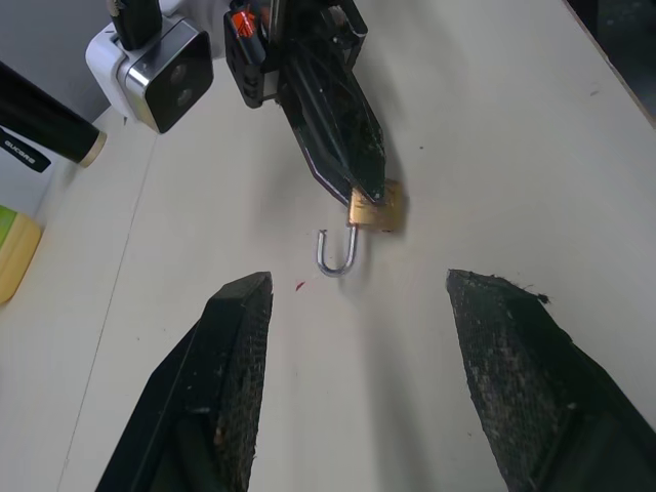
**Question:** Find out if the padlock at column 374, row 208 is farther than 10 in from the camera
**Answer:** nope

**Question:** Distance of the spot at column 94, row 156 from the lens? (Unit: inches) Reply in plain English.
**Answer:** From the lens, the spot at column 94, row 156 is about 22.3 in away.

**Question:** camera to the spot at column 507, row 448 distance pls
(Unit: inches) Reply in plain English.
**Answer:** Measured from the camera, the spot at column 507, row 448 is 2.9 in away.

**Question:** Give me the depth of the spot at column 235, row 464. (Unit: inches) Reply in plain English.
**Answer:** The range from the camera to the spot at column 235, row 464 is 2.6 in.

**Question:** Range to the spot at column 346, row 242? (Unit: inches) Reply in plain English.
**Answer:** In this image, the depth of the spot at column 346, row 242 is roughly 7.9 in.

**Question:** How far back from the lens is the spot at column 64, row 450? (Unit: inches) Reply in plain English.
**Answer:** The estimated depth of the spot at column 64, row 450 from the camera is 11.4 in.

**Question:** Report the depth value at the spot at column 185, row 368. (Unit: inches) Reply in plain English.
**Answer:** By my estimate, the spot at column 185, row 368 is 2.6 in from the camera.

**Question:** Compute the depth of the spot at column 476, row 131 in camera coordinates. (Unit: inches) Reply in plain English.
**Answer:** From the viewpoint of this photo, the spot at column 476, row 131 is 7.1 in away.

